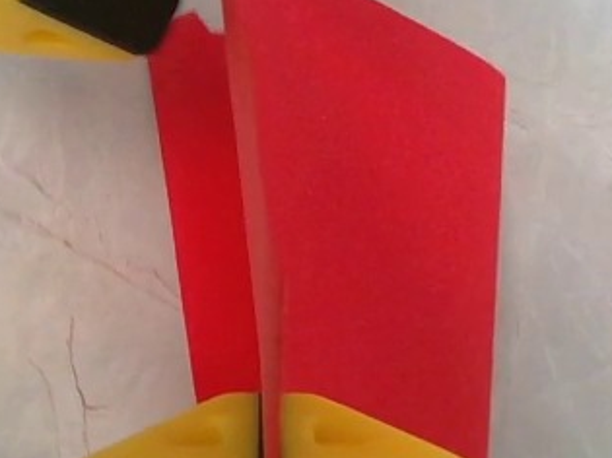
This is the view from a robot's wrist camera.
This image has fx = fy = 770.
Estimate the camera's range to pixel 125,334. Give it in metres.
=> Maybe 0.137 m.
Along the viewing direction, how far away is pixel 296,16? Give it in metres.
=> It's roughly 0.178 m from the lens.
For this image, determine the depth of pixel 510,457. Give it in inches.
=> The depth is 5.6 in.
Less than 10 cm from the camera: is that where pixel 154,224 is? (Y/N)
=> N
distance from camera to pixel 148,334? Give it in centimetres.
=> 13.8 cm, roughly.
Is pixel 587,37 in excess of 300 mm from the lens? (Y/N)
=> N
